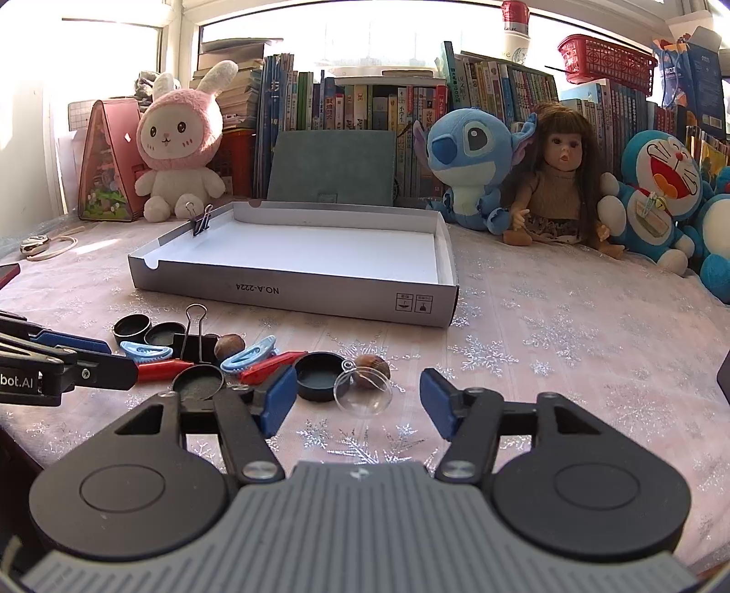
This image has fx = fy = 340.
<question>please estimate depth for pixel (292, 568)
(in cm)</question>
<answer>3.4cm</answer>
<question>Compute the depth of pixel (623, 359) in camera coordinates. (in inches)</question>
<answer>8.3in</answer>
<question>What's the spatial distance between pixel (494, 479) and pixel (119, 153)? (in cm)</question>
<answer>70.5cm</answer>
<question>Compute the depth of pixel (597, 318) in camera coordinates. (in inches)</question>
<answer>10.5in</answer>
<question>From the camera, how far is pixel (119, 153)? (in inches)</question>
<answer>19.0in</answer>
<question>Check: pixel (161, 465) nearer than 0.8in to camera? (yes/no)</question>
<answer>no</answer>
